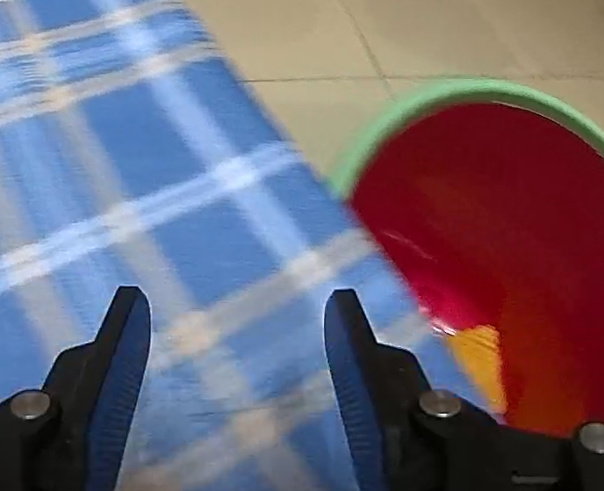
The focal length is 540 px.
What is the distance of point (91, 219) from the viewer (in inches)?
7.10

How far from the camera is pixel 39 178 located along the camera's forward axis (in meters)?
0.182

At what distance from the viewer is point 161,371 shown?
6.40 inches

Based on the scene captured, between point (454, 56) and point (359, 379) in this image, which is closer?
point (359, 379)

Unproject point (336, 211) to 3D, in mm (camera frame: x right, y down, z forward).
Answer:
(13, -13, 208)

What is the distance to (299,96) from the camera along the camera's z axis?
3.323 feet

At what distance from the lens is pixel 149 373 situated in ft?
0.529

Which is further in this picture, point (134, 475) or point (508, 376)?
point (508, 376)

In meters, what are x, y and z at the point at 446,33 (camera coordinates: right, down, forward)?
(0.374, -0.517, 1.250)

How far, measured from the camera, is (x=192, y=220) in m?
0.191

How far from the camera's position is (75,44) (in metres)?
0.217

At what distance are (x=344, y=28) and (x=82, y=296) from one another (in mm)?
1123

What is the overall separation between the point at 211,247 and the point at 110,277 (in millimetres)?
37

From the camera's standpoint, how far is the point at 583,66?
1369 mm

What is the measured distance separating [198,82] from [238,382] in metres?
0.129

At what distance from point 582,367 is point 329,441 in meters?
0.277

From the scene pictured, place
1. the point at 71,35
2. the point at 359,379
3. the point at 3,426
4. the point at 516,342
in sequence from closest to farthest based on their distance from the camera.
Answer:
1. the point at 3,426
2. the point at 359,379
3. the point at 71,35
4. the point at 516,342

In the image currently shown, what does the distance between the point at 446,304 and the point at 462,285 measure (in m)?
0.027

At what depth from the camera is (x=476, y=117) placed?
0.310 m

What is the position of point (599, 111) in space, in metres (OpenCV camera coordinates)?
(0.814, -0.326, 1.273)

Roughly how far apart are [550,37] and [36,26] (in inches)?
61.06

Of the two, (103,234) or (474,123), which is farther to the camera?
(474,123)

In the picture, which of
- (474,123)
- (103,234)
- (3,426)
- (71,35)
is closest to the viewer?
(3,426)
